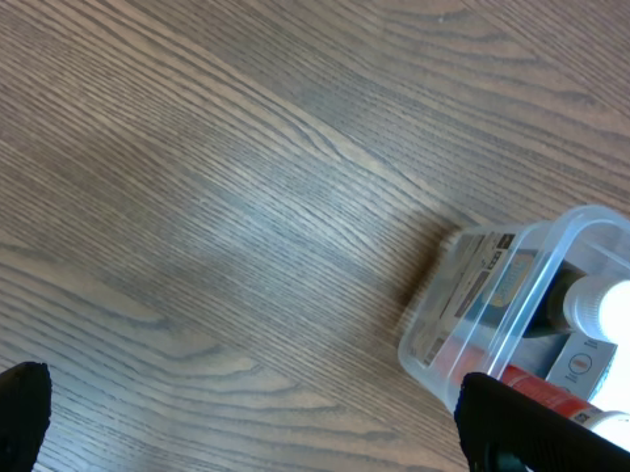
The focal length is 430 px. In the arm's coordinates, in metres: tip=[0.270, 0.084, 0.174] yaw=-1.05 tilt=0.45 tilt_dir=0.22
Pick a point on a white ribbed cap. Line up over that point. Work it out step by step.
White ribbed cap: pixel (610, 307)
Going straight down, the gripper lands at: (210, 280)
Offset right in the picture ≈ 0.170 m
Offset up in the picture ≈ 0.001 m
Picture right, in the arm's axes = (cos(yaw), sin(yaw)) = (cos(-1.05), sin(-1.05)) = (0.498, -0.867)
Picture up, in the arm's axes = (-sin(yaw), cos(yaw)) = (0.867, 0.498)
Move = offset right × picture right + offset up × picture up = 0.170 × (0.498, -0.867) + 0.001 × (0.867, 0.498) = (0.086, -0.147) m
Goal = tip + move = (0.270, 0.084) + (0.086, -0.147) = (0.356, -0.063) m
Distance to move = √(0.086² + (-0.147)²) = 0.170 m
Lined up to begin with (within 0.02 m)? 0.170 ≥ 0.02, so no
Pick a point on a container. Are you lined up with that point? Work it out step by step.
Container: pixel (503, 260)
Going straight down, the gripper lands at: (210, 280)
Offset right in the picture ≈ 0.154 m
Offset up in the picture ≈ 0.019 m
Picture right, in the arm's axes = (cos(yaw), sin(yaw)) = (cos(-1.05), sin(-1.05)) = (0.498, -0.867)
Picture up, in the arm's axes = (-sin(yaw), cos(yaw)) = (0.867, 0.498)
Move = offset right × picture right + offset up × picture up = 0.154 × (0.498, -0.867) + 0.019 × (0.867, 0.498) = (0.093, -0.124) m
Goal = tip + move = (0.270, 0.084) + (0.093, -0.124) = (0.363, -0.040) m
Distance to move = √(0.093² + (-0.124)²) = 0.155 m
Lined up (within 0.02 m)? 0.155 ≥ 0.02, so no
